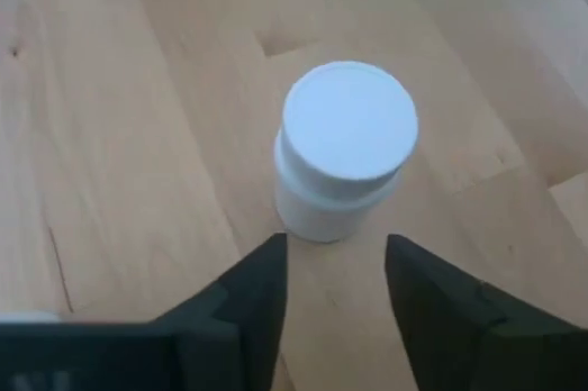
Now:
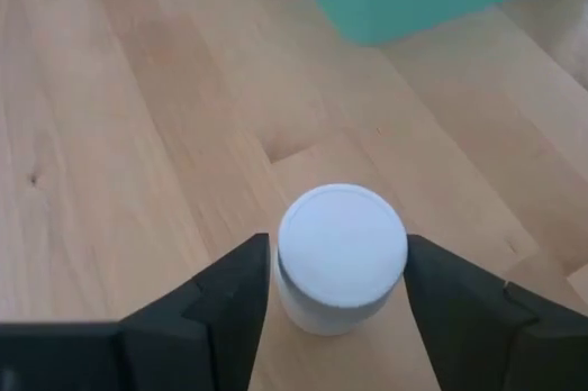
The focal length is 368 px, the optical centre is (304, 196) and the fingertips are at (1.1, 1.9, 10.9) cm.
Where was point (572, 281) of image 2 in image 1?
[554, 193]
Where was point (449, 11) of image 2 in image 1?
out of view
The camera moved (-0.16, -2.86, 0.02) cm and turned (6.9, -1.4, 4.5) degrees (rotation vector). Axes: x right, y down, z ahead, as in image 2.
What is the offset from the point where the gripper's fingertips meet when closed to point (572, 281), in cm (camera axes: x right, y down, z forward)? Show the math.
Match in image 1: (554, 193)
Lens distortion: small
With the camera's turn undone = (554, 193) rotated by (-6.9, 1.4, -4.5) degrees = (569, 217)
Parallax in y = 217 - 281 = -64 px
Pixels from centre = 217 - 196 = 21 px
Depth = (focal length · move down - pixels from centre · move ahead) / parallax = (368 · (-2.86) - 21 · 0.02) / (-64) = (-1052.48 - 0.42) / (-64) = -1052.9 / (-64) = 16.5 cm
Right of the camera ≈ 12.2 cm
Down from the camera ≈ 3.8 cm
Offset = (right, down, depth) - fingertips = (12.2, 3.8, 16.5) - (1.1, 1.9, 10.9) = (11.1, 1.9, 5.6) cm
Between the fingers? no
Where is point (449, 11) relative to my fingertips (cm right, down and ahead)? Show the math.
Match in image 1: out of view, so can't triangulate
Depth ≈ 23.5 cm
Right of the camera = (x - centre x) · depth / focal length = (449 - 304) · 23.5 / 368 = 9.3 cm
Down from the camera = (y - centre y) · depth / focal length = (11 - 196) · 23.5 / 368 = -11.8 cm
Offset = (right, down, depth) - fingertips = (9.3, -11.8, 23.5) - (1.1, 1.9, 10.9) = (8.2, -13.7, 12.6) cm
Between the fingers? no
